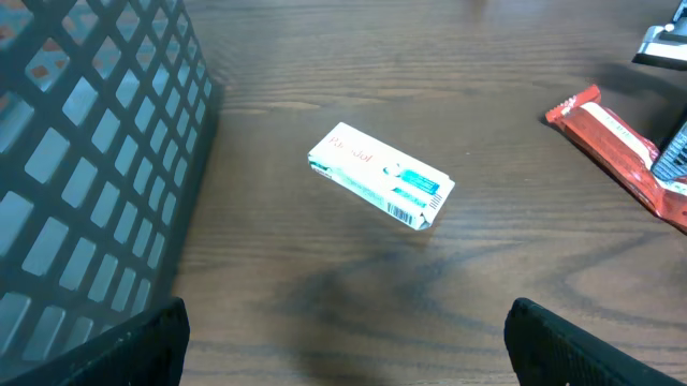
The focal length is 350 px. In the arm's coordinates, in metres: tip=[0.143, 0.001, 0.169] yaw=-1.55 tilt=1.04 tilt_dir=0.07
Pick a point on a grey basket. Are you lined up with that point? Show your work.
Grey basket: pixel (111, 92)
Where the gripper would land, going straight down: (366, 381)
Error right in the image ≈ -0.142 m
Error up in the image ≈ 0.137 m
Image right, in the arm's axes = (cos(yaw), sin(yaw)) = (cos(-1.55), sin(-1.55)) = (0.021, -1.000)
Image up, in the arm's axes = (-sin(yaw), cos(yaw)) = (1.000, 0.021)
Move = error right × image right + error up × image up = -0.142 × (0.021, -1.000) + 0.137 × (1.000, 0.021) = (0.134, 0.145) m
Goal = tip + move = (0.143, 0.001) + (0.134, 0.145) = (0.277, 0.146) m
Distance to move = √(0.134² + 0.145²) = 0.197 m
Lined up (within 0.02 m)? 0.197 ≥ 0.02, so no
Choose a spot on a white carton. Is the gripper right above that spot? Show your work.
White carton: pixel (404, 187)
Where the gripper would land, going straight down: (366, 381)
Error right in the image ≈ 0.036 m
Error up in the image ≈ 0.146 m
Image right, in the arm's axes = (cos(yaw), sin(yaw)) = (cos(-1.55), sin(-1.55)) = (0.021, -1.000)
Image up, in the arm's axes = (-sin(yaw), cos(yaw)) = (1.000, 0.021)
Move = error right × image right + error up × image up = 0.036 × (0.021, -1.000) + 0.146 × (1.000, 0.021) = (0.147, -0.033) m
Goal = tip + move = (0.143, 0.001) + (0.147, -0.033) = (0.290, -0.032) m
Distance to move = √(0.147² + (-0.033)²) = 0.151 m
Lined up (within 0.02 m)? 0.151 ≥ 0.02, so no
